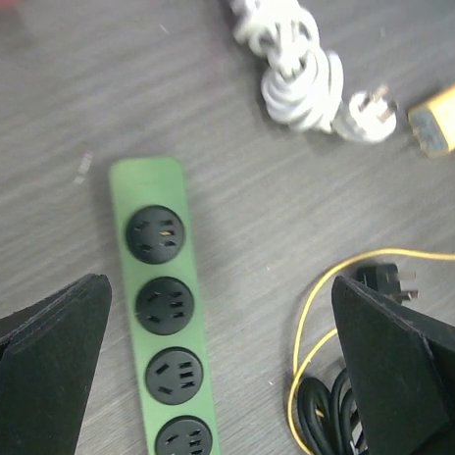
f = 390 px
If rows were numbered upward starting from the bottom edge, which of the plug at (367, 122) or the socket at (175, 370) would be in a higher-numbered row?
the plug
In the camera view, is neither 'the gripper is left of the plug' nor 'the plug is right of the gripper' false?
yes
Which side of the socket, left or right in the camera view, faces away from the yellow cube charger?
left
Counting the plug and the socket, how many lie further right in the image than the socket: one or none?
one
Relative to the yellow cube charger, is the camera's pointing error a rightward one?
no
